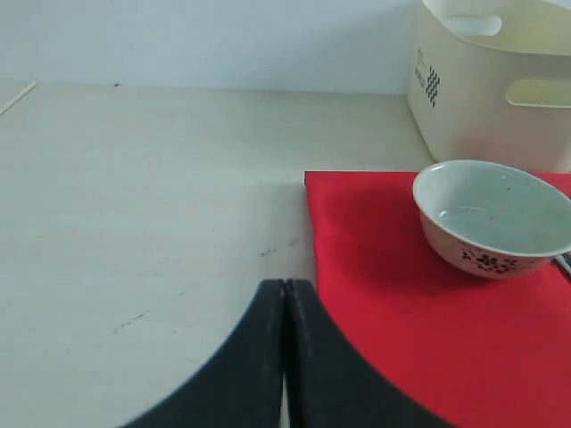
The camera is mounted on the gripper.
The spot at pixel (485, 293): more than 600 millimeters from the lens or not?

no

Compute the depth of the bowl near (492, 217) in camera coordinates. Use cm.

39.8 centimeters

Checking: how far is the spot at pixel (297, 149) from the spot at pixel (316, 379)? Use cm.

47.0 centimeters

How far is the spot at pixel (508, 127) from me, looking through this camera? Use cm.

44.4 centimeters

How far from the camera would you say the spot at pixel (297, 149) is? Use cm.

53.3 centimeters

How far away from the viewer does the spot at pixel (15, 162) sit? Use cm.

48.1 centimeters

